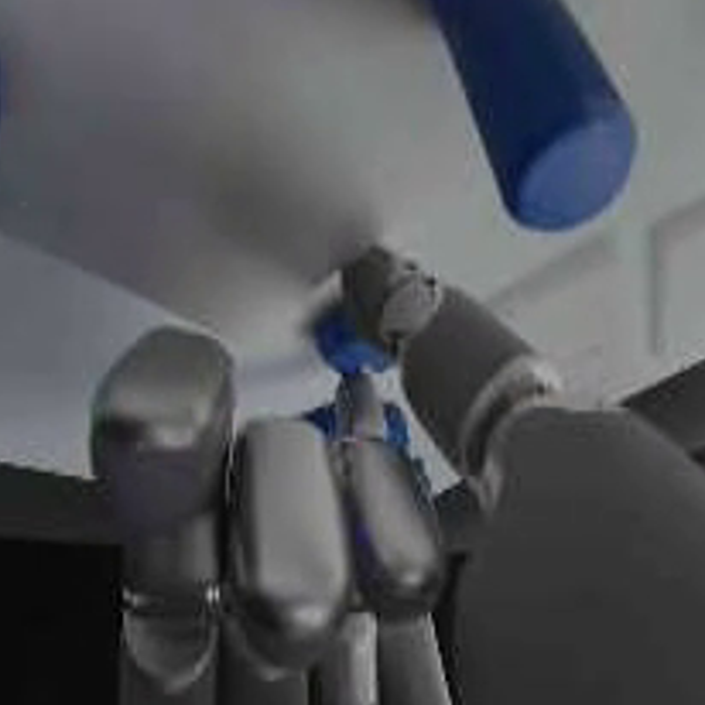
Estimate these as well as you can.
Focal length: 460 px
### Depth comparison between point column 94, row 254 and point column 665, row 1: which is farther? Answer in a sentence.
Of point column 94, row 254 and point column 665, row 1, the camera is farther from point column 94, row 254.

### Point column 378, row 189 — depth in cm? Answer in a sentence.
From the lens, point column 378, row 189 is about 10.7cm away.

### Which of point column 586, row 53 and point column 200, row 210 is at the greater distance from the camera? Answer in a sentence.
Between point column 586, row 53 and point column 200, row 210, the object deeper in the scene is point column 200, row 210.

### Need depth of point column 672, row 148 from the camera. (in cm) Answer in a sentence.
The z-distance from the camera to point column 672, row 148 is 10.6cm.

